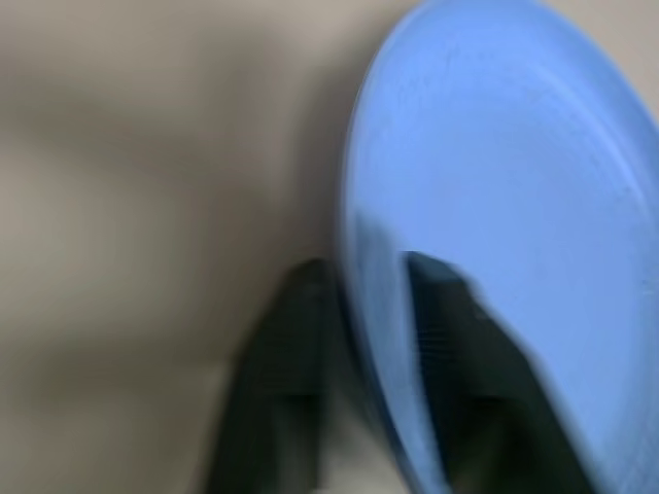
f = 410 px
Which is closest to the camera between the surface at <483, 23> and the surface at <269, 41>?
surface at <269, 41>
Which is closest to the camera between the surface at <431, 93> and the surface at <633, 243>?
surface at <431, 93>
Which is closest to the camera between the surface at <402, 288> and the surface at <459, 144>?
surface at <402, 288>
